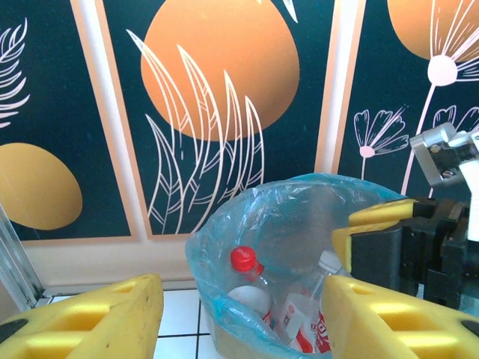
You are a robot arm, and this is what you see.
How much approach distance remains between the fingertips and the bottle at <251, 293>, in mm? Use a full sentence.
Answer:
To be level with the bottle at <251, 293>, the gripper must still advance 204mm.
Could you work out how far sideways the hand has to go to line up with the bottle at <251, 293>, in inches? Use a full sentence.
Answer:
The lateral shift required before the jaws line up with the bottle at <251, 293> is 0.6in right.
